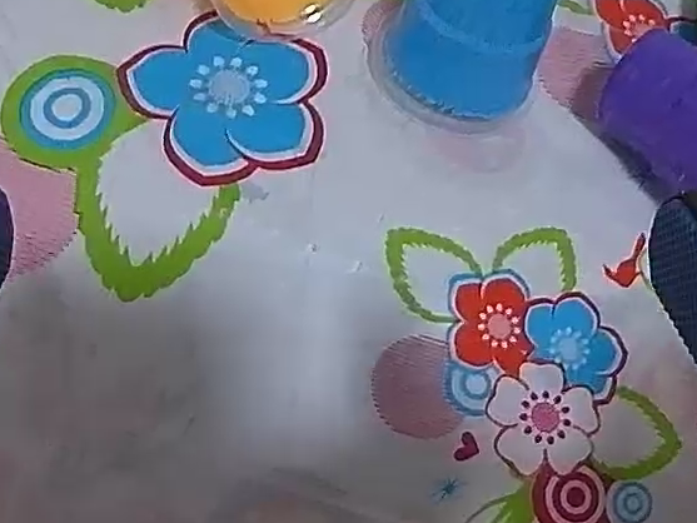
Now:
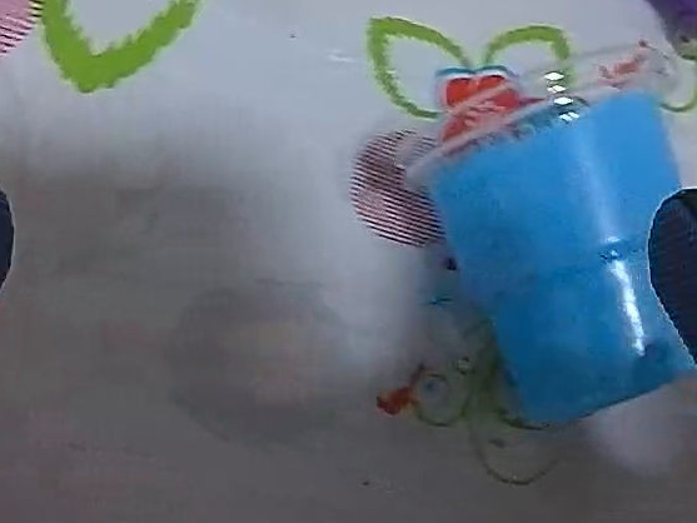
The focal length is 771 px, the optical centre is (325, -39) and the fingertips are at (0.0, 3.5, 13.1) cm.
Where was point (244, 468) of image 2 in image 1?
out of view
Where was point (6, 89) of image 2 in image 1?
[51, 296]
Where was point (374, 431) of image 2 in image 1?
out of view
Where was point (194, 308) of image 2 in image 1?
[226, 499]
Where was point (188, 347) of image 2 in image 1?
out of view
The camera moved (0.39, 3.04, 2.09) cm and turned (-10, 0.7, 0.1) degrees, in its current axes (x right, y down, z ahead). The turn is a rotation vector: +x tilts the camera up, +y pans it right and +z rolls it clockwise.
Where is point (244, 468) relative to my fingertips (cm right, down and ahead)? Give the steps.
Match in image 1: out of view, so can't triangulate
Depth by eye ≈ 15.7 cm
Right of the camera ≈ -2.0 cm
Down from the camera ≈ 12.3 cm
Offset = (right, down, depth) − fingertips = (-2.0, 12.3, 15.7) − (0.0, 3.5, 13.1) = (-2.0, 8.8, 2.6) cm
Would the fingertips close on that exact spot? no
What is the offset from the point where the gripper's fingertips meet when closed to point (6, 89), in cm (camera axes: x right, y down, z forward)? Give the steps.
Match in image 1: (51, 296)
Lens distortion: too large to triangulate
Depth by eye ≈ 21.5 cm
Right of the camera ≈ -9.5 cm
Down from the camera ≈ 3.8 cm
Offset = (right, down, depth) − fingertips = (-9.5, 3.8, 21.5) − (0.0, 3.5, 13.1) = (-9.5, 0.3, 8.4) cm
Would the fingertips close on that exact spot? no
